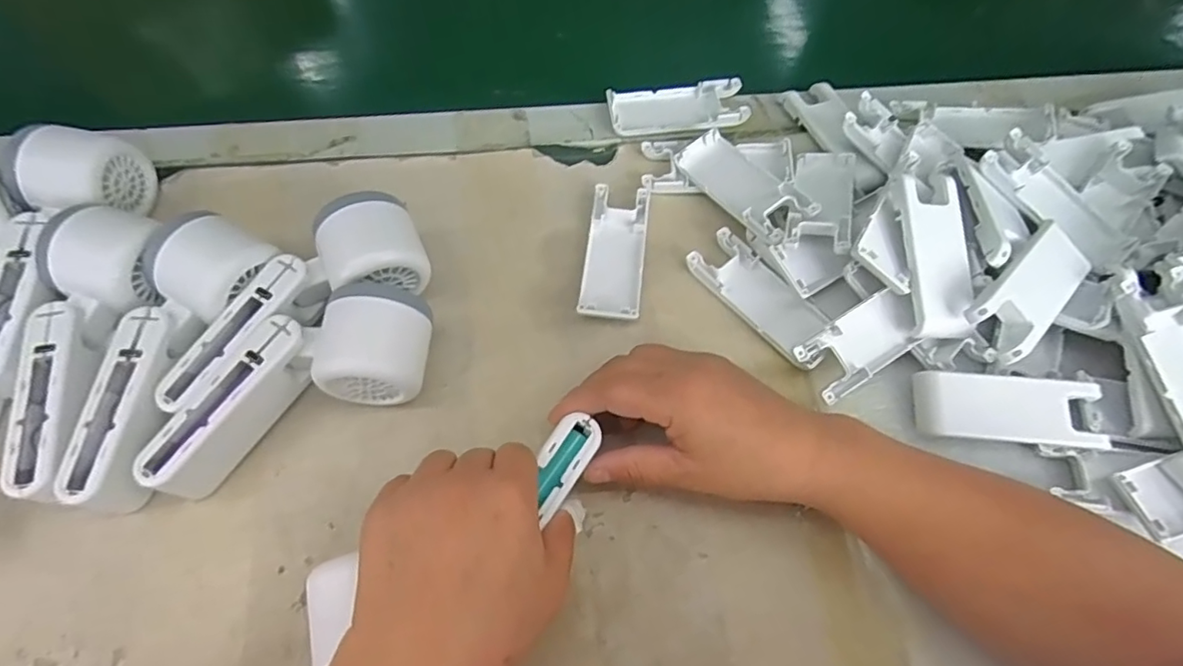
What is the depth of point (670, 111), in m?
0.439
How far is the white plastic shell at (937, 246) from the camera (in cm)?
34.8
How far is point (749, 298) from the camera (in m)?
0.361
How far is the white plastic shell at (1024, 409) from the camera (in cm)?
34.1
